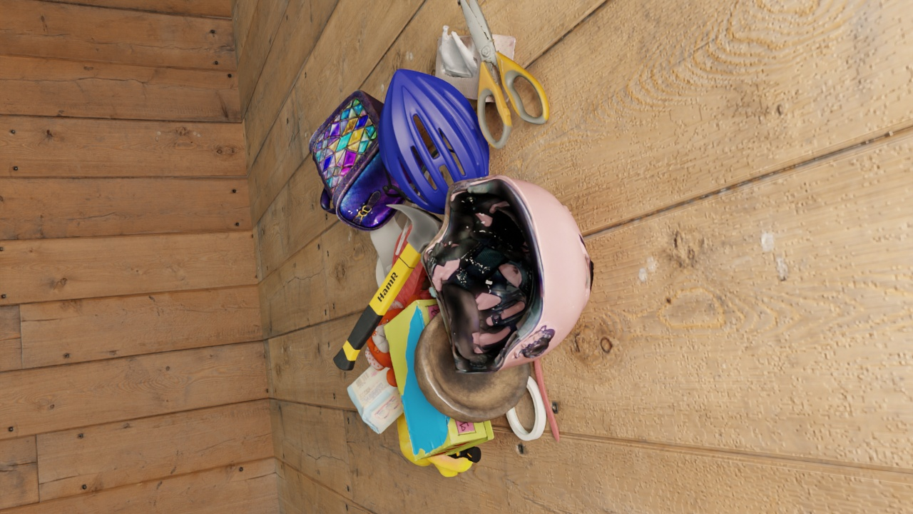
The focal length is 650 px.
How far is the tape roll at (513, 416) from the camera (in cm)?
93.2
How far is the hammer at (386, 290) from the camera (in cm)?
108.4
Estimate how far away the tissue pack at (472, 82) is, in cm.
97.2
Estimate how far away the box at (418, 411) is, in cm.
98.7
